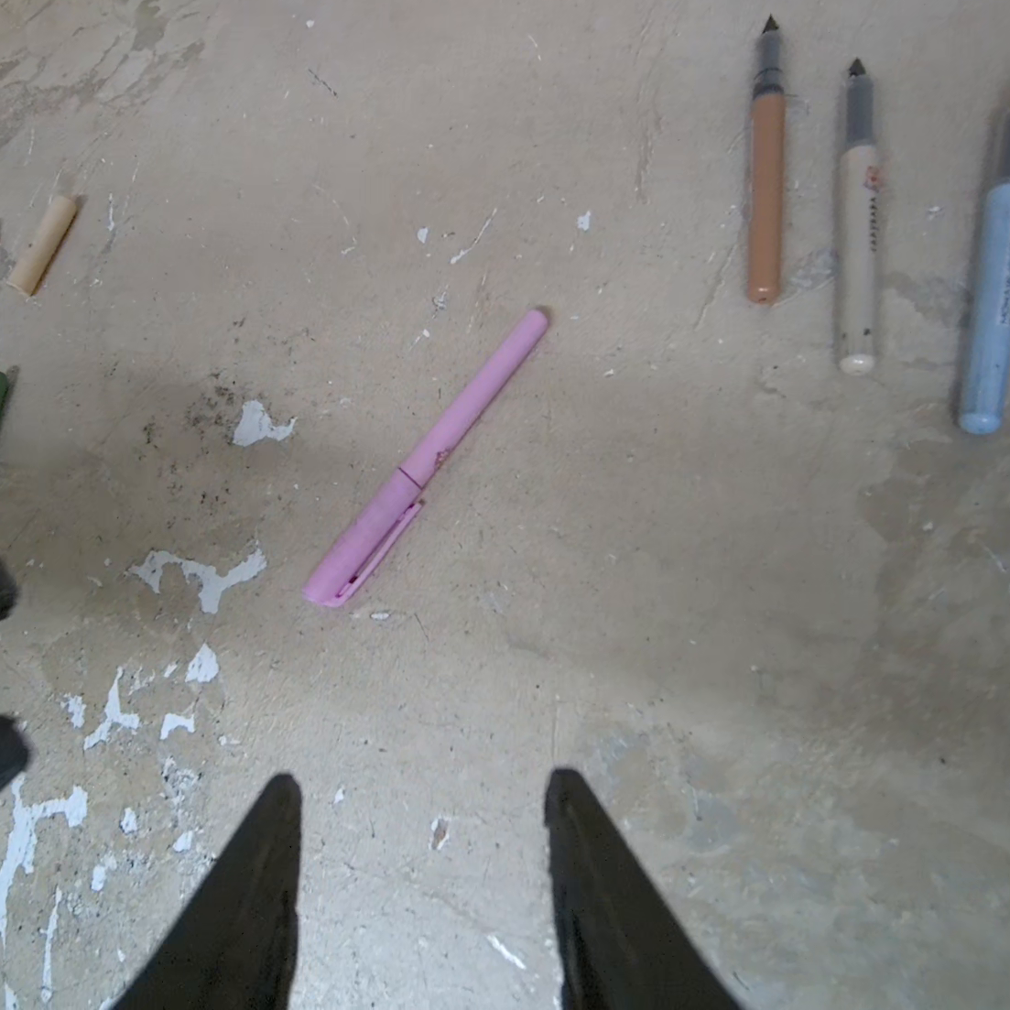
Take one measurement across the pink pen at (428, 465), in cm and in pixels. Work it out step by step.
Real size: about 13.6 cm
Opposite edges: (316, 603), (548, 319)
Size in the image = sqrt((548 - 316)^2 + (603 - 319)^2) = 367 px
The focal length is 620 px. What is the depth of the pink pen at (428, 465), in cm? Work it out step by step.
Depth = focal length * real size / size in the image = 620 * 13.6 / 367 = 23.0 cm
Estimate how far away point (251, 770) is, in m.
0.232
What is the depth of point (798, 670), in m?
0.189
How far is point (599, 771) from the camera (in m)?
0.197
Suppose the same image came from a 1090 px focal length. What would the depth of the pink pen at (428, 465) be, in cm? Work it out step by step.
Depth = focal length * real size / size in the image = 1090 * 13.6 / 367 = 40.4 cm
